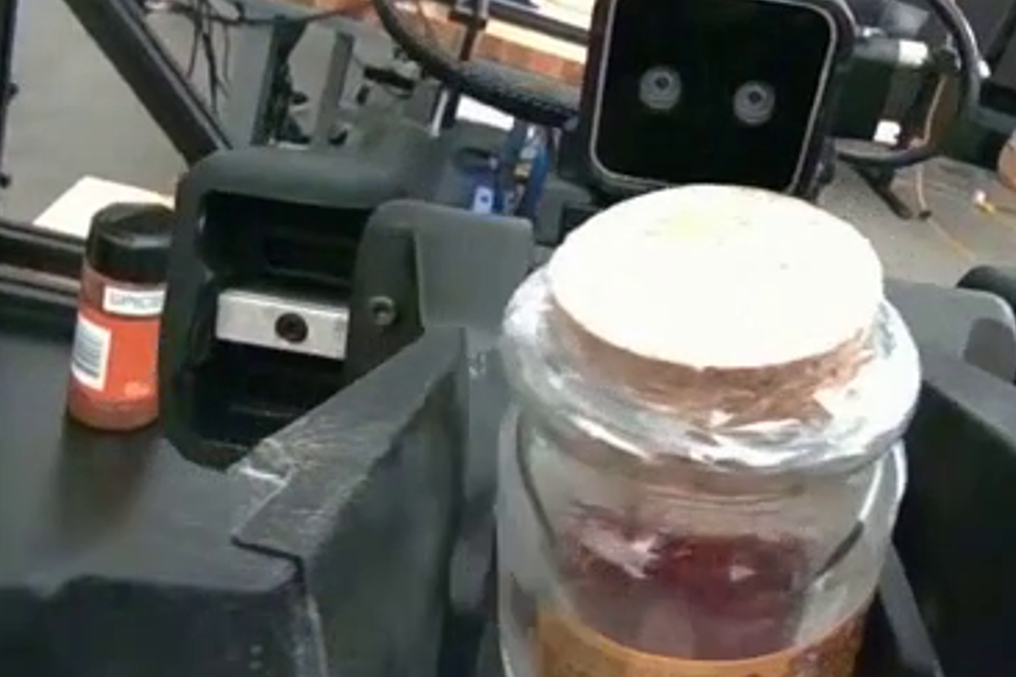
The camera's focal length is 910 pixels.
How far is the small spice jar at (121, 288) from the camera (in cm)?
44.7
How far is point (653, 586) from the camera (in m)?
0.076
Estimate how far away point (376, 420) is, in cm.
7.9
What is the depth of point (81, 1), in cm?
42.8
